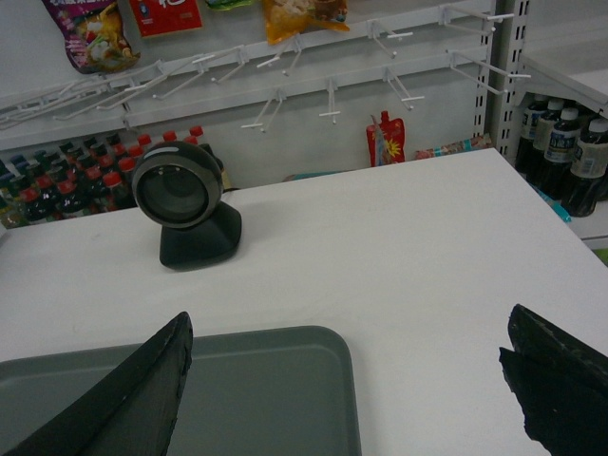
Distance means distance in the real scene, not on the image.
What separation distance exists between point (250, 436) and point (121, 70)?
928mm

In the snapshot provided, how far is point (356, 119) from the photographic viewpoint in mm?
997

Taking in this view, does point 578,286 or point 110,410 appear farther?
point 578,286

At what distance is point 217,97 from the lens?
96.8 cm

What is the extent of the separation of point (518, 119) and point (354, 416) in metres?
0.99

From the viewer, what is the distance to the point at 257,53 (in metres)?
0.89

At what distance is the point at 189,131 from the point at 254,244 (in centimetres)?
67.8

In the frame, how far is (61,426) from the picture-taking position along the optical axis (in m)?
0.06

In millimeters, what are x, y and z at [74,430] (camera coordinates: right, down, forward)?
(-38, 32, 62)

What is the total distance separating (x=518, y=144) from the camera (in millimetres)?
1023

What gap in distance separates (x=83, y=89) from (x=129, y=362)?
1.07 m

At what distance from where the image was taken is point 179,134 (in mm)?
1030

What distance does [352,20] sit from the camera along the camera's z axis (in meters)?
0.84

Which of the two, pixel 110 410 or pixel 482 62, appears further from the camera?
pixel 482 62

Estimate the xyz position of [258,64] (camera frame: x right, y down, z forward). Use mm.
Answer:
(-119, -410, 915)

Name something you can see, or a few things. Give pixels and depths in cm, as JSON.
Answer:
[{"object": "white shelf", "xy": [570, 78], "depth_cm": 72.5}]

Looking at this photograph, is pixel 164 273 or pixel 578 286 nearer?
pixel 578 286

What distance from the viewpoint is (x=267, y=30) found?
2.815 ft
